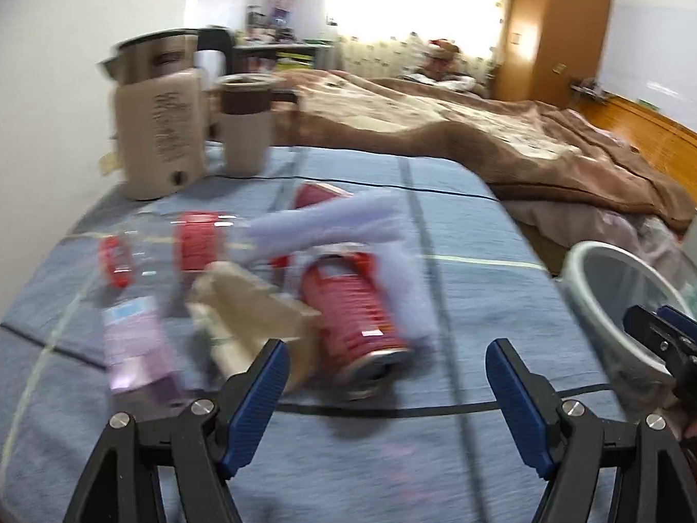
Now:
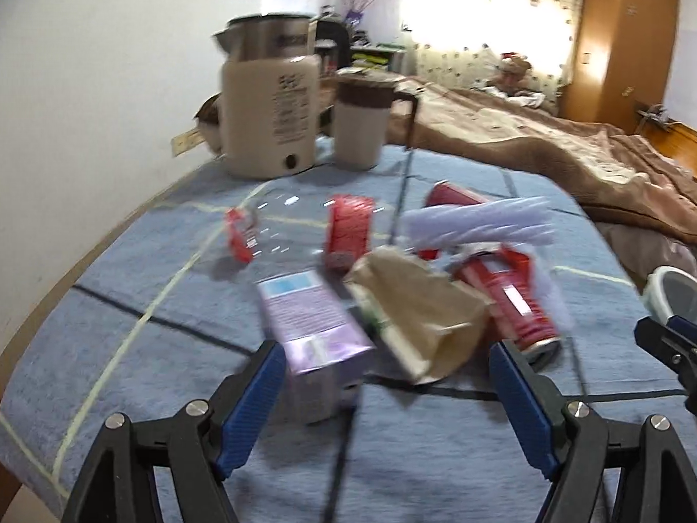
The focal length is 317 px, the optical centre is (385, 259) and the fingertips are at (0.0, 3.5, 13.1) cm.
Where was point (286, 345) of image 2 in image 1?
[114, 368]
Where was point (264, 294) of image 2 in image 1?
[106, 321]
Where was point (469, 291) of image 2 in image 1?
[289, 303]
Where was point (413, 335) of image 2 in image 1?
[250, 350]
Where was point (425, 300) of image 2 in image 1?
[257, 314]
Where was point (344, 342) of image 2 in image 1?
[157, 364]
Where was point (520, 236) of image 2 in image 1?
[360, 235]
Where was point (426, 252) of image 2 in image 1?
[278, 260]
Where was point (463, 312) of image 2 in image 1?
[291, 325]
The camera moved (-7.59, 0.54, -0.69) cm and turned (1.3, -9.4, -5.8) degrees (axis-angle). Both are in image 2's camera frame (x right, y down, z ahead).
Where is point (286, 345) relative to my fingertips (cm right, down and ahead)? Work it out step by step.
In image 1: (114, 368)
Lens distortion: too large to triangulate
Depth ≈ 13.2 cm
Right of the camera ≈ -4.4 cm
Down from the camera ≈ 3.8 cm
Offset = (right, down, depth) − fingertips = (-4.4, 3.8, 13.2) − (0.0, 3.5, 13.1) = (-4.4, 0.3, 0.1) cm
If I closed now, would that point be between the fingertips? maybe
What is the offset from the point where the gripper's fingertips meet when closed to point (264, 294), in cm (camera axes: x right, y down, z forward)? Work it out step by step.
In image 1: (106, 321)
Lens distortion: too large to triangulate
Depth ≈ 15.7 cm
Right of the camera ≈ -6.4 cm
Down from the camera ≈ 1.8 cm
Offset = (right, down, depth) − fingertips = (-6.4, 1.8, 15.7) − (0.0, 3.5, 13.1) = (-6.4, -1.7, 2.6) cm
If I closed now, would that point be between the fingertips? no
